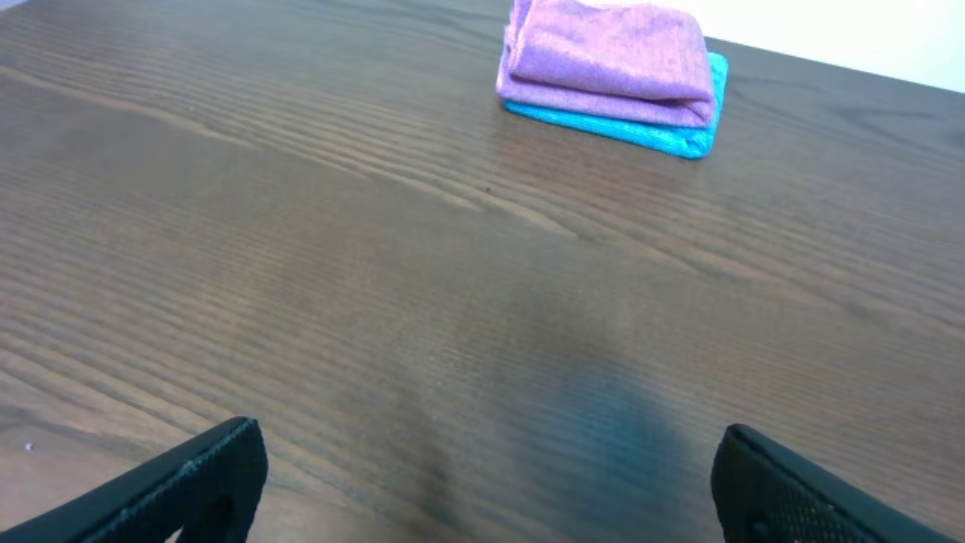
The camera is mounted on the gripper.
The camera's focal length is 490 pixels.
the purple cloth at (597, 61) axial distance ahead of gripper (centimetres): 28.9
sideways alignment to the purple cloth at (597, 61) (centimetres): 7.6 to the right
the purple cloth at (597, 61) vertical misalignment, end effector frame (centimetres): 5.5 up
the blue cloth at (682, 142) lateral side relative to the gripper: right
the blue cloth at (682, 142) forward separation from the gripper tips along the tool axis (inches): 11.3
